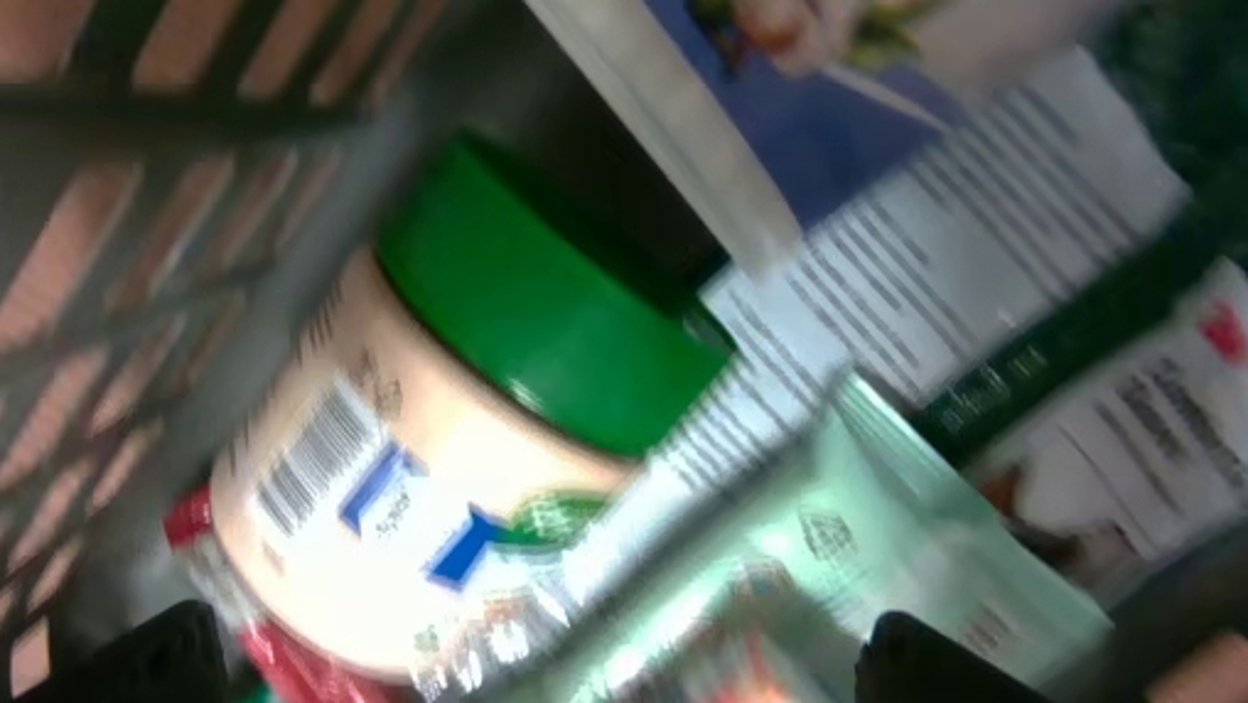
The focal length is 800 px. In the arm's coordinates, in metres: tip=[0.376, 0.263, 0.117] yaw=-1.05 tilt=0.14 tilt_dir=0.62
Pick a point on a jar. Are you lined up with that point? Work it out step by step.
Jar: pixel (502, 367)
Going straight down, the gripper lands at: (529, 523)
Gap right in the picture ≈ -0.004 m
Gap up in the picture ≈ 0.027 m
Picture right, in the arm's axes = (cos(yaw), sin(yaw)) = (cos(-1.05), sin(-1.05)) = (0.498, -0.867)
Picture up, in the arm's axes = (-sin(yaw), cos(yaw)) = (0.867, 0.498)
Move = gap right * picture right + gap up * picture up = -0.004 * (0.498, -0.867) + 0.027 * (0.867, 0.498) = (0.021, 0.017) m
New position = tip + move = (0.376, 0.263) + (0.021, 0.017) = (0.397, 0.280) m
Distance to move = sqrt(0.021^2 + 0.017^2) = 0.027 m
Lined up (within 0.02 m)? 0.027 >= 0.02, so no
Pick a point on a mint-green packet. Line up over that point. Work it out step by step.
Mint-green packet: pixel (861, 537)
Going straight down, the gripper lands at: (529, 523)
Gap right in the picture ≈ 0.070 m
Gap up in the picture ≈ -0.024 m
Picture right, in the arm's axes = (cos(yaw), sin(yaw)) = (cos(-1.05), sin(-1.05)) = (0.498, -0.867)
Picture up, in the arm's axes = (-sin(yaw), cos(yaw)) = (0.867, 0.498)
Move = gap right * picture right + gap up * picture up = 0.070 * (0.498, -0.867) + (-0.024) * (0.867, 0.498) = (0.014, -0.073) m
New position = tip + move = (0.376, 0.263) + (0.014, -0.073) = (0.390, 0.190) m
Distance to move = sqrt(0.014^2 + (-0.073)^2) = 0.074 m
Lined up to begin with (within 0.02 m)? 0.074 >= 0.02, so no
